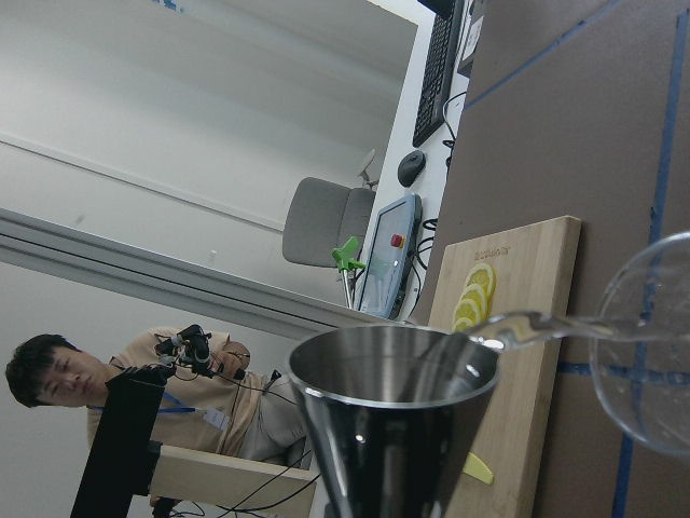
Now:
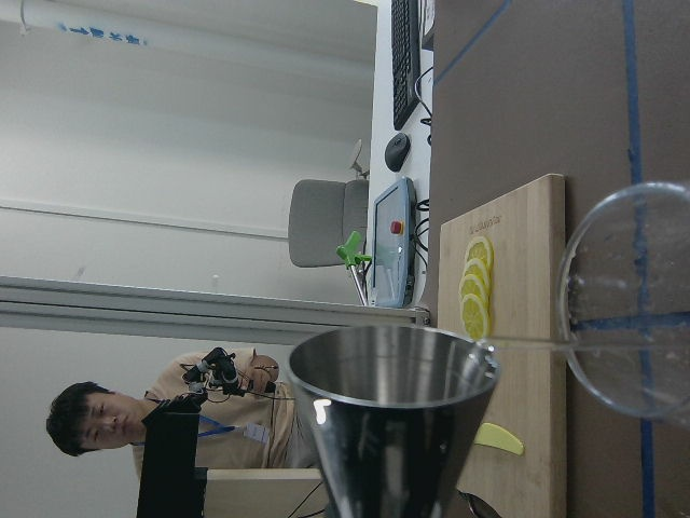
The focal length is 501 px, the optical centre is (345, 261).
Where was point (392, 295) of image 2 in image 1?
[380, 306]
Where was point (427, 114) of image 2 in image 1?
[450, 137]
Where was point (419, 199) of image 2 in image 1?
[425, 217]
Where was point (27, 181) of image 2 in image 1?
[34, 123]
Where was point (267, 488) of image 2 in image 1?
[218, 474]
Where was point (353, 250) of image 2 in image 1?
[347, 255]
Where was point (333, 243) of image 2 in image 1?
[328, 245]
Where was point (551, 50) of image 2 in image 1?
[590, 97]
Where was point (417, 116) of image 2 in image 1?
[439, 136]
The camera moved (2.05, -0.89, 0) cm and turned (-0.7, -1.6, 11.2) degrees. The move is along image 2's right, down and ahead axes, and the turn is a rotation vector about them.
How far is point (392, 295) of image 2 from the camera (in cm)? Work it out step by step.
Same point in image 1: (380, 306)
Lens distortion: small
Corrected for the turn = (380, 306) rotated by (0.7, 1.6, -11.2) degrees = (401, 291)
Disparity in x = 401 - 392 = 9 px, too small to triangulate
Depth by eye ≈ 114.2 cm
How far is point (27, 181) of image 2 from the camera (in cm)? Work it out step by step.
Same point in image 1: (34, 123)
Lens distortion: small
Corrected for the turn = (34, 123) rotated by (0.7, 1.6, -11.2) degrees = (31, 180)
Disparity in x = 31 - 27 = 4 px, too small to triangulate
Depth by eye ≈ 243.8 cm
